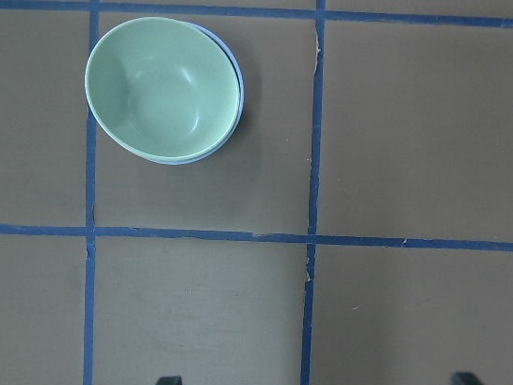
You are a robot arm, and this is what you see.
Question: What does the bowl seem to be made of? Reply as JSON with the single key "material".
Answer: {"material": "plastic"}

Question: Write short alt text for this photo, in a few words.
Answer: Pale green bowl on a grey surface

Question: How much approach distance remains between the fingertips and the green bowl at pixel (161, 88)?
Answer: about 318 mm

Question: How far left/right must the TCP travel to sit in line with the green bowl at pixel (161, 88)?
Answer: left by 139 mm

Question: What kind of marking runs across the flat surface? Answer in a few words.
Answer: A grid of blue lines

